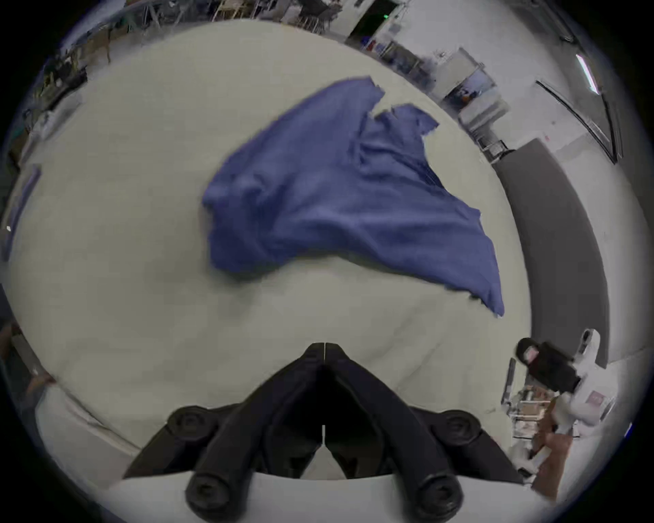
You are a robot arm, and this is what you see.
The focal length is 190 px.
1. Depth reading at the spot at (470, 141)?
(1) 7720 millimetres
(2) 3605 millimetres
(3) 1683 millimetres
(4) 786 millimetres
(4) 786 millimetres
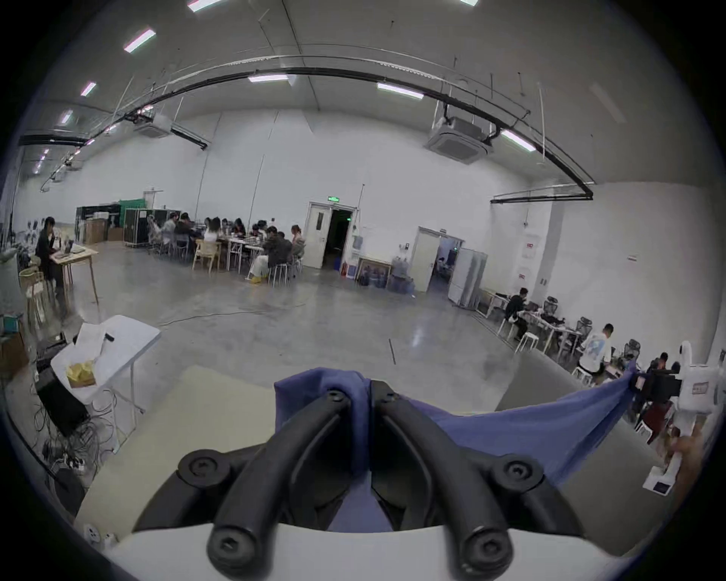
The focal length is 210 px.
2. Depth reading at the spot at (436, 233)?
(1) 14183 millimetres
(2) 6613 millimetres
(2) 6613 millimetres
